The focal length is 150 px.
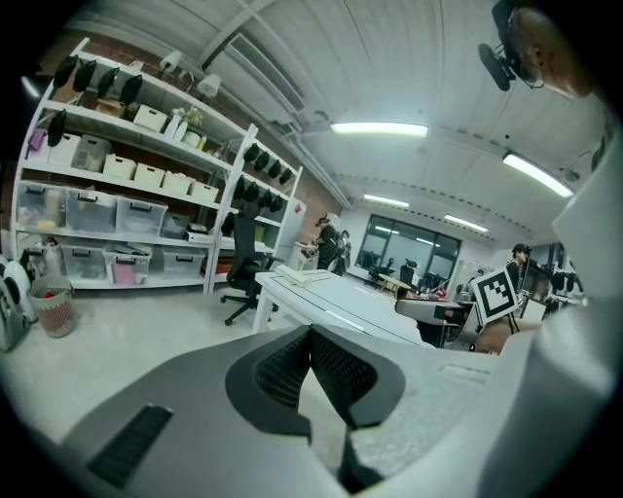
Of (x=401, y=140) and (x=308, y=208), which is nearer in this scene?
(x=401, y=140)

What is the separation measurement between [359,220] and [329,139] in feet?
10.78

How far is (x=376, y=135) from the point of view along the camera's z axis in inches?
74.64

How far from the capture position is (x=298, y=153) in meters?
2.53

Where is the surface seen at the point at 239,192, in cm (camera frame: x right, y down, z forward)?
(-76.2, -62.8, 145.1)

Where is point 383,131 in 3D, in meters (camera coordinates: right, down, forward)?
(0.891, -1.441, 1.394)

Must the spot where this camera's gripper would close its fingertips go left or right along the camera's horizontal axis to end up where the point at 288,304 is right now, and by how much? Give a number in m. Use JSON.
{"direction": "left", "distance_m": 0.077}

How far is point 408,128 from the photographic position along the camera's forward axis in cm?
117.5

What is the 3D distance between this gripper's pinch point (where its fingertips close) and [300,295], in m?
0.39

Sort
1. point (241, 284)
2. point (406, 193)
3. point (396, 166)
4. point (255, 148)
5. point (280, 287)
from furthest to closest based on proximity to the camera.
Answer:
point (406, 193) → point (396, 166) → point (255, 148) → point (241, 284) → point (280, 287)

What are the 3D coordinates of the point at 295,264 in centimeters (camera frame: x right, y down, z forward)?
(-31.6, 31.6, 316.1)

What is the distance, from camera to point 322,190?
4.10 metres

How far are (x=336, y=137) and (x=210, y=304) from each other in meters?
3.22

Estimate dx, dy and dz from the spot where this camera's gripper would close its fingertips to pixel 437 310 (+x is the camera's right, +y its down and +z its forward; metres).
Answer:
(0.169, 0.032, 0.047)

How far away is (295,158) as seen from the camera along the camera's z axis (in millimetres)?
2850

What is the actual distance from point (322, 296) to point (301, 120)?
2.90 metres

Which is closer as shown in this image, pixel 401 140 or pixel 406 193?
pixel 401 140

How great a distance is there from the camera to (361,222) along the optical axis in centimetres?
513.3

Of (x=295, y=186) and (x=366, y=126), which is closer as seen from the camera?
(x=366, y=126)

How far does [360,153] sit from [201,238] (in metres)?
3.04

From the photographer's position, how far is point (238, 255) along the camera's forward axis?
120.5 cm

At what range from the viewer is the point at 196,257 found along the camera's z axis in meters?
1.27

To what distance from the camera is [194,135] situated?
3.236ft

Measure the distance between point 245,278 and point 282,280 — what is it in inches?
32.97

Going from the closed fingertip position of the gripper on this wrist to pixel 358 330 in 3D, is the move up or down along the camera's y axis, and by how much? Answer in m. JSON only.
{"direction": "down", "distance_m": 0.170}

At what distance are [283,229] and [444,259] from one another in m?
5.04

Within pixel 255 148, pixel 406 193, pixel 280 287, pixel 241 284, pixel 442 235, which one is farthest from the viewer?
pixel 442 235
